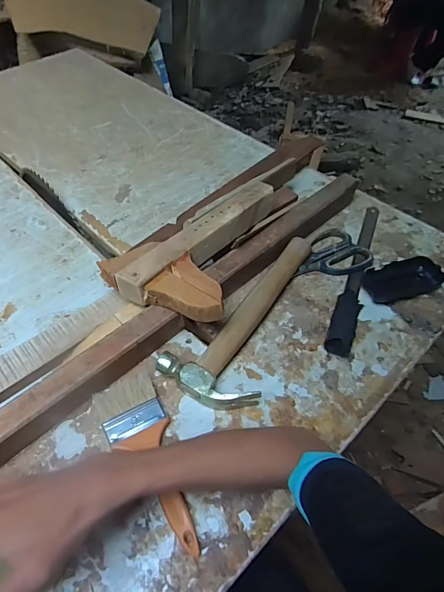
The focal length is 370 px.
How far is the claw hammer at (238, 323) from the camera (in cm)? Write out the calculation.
Edges: (160, 373), (310, 244)
True size parallel to the image plane ≈ 26.8 cm
Apparent size = √((310 - 160)² + (373 - 244)²) = 198 px
Depth = focal length × true size / apparent size = 370 × 26.8 / 198 = 50.1 cm
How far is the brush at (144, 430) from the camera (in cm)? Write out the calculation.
Edges: (116, 383), (198, 558)
True size parallel to the image plane ≈ 20.8 cm
Apparent size = √((198 - 116)² + (558 - 383)²) = 193 px
Depth = focal length × true size / apparent size = 370 × 20.8 / 193 = 39.9 cm
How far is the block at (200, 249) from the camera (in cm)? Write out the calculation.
Edges: (121, 297), (271, 185)
True size parallel to the image plane ≈ 26.0 cm
Apparent size = √((271 - 121)² + (297 - 185)²) = 187 px
Depth = focal length × true size / apparent size = 370 × 26.0 / 187 = 51.4 cm
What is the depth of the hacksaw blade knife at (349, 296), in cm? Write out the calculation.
Edges: (376, 207), (335, 355)
True size parallel to the image plane ≈ 23.0 cm
Apparent size = √((376 - 335)² + (355 - 207)²) = 154 px
Depth = focal length × true size / apparent size = 370 × 23.0 / 154 = 55.3 cm
